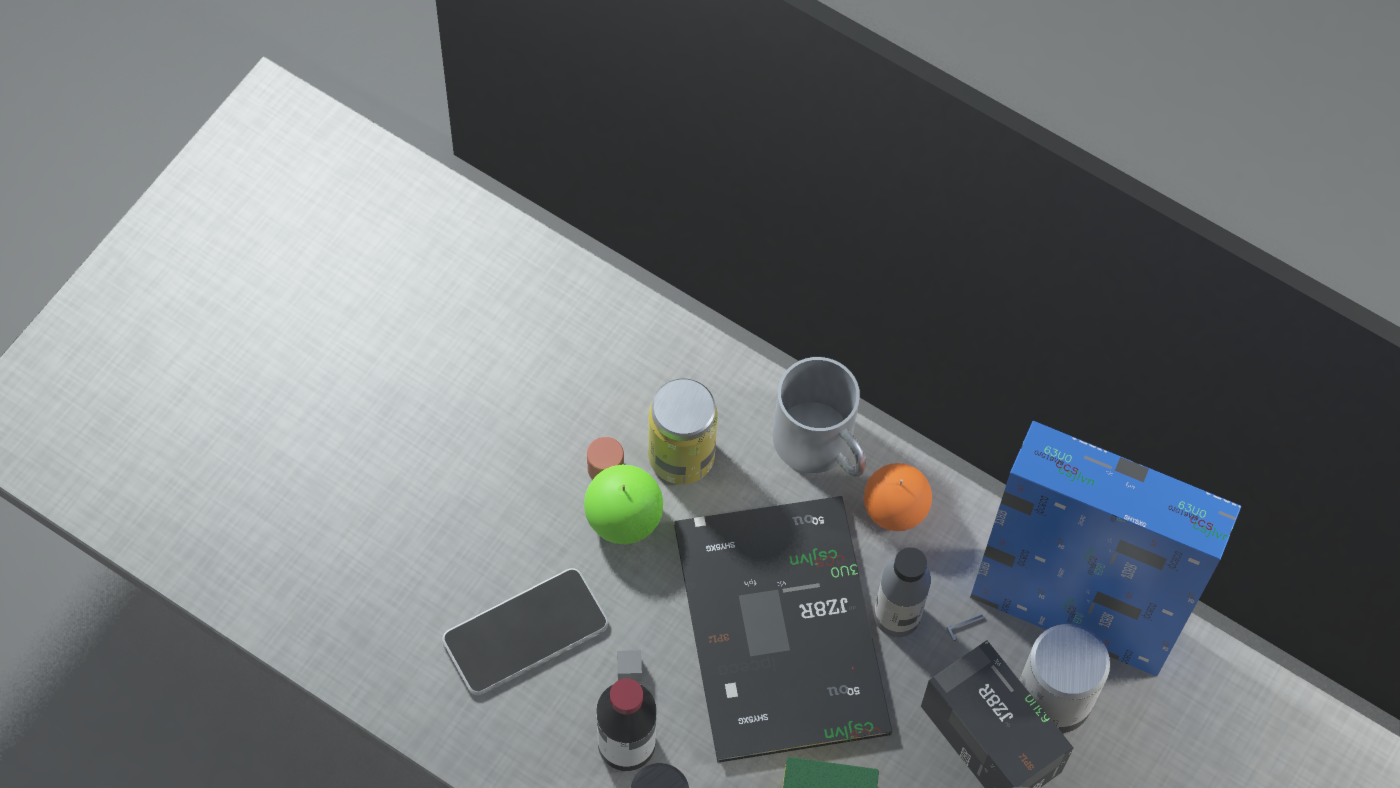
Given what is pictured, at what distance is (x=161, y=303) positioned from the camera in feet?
8.873

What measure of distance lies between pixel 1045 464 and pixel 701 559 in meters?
0.416

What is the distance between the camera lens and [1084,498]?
7.557 feet

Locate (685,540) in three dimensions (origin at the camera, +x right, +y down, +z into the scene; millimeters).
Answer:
(-14, 144, 2592)

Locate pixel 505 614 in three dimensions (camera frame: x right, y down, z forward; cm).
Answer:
(-18.9, 21.4, 255.9)

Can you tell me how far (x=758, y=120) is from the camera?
9.713ft

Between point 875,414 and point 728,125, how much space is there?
527mm

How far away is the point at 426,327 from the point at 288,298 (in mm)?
146

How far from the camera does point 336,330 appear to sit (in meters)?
2.696

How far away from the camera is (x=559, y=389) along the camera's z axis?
8.770 feet

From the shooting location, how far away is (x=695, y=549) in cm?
258.9

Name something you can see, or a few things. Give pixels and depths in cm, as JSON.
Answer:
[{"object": "mug", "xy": [818, 417], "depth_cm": 266.2}, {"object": "box", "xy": [1101, 547], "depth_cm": 236.2}]

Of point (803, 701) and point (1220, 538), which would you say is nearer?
point (1220, 538)

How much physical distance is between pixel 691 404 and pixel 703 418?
0.74 inches

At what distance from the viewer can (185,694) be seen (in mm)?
3188

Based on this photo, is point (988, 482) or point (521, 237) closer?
point (521, 237)

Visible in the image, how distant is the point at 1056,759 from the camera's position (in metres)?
2.437

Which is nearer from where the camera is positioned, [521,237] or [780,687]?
[780,687]
